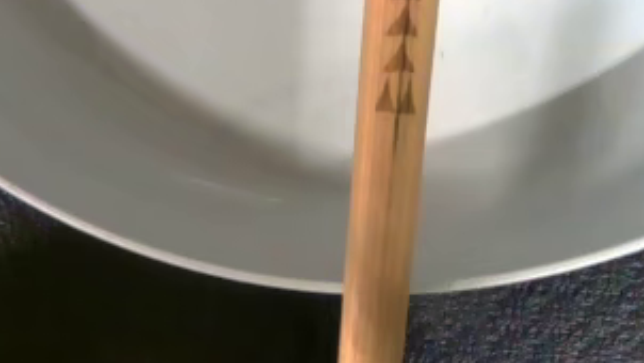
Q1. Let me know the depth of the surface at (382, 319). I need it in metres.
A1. 0.077 m

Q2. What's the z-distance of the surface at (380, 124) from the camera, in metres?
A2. 0.075 m

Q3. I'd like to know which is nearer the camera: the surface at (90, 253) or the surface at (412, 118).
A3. the surface at (412, 118)

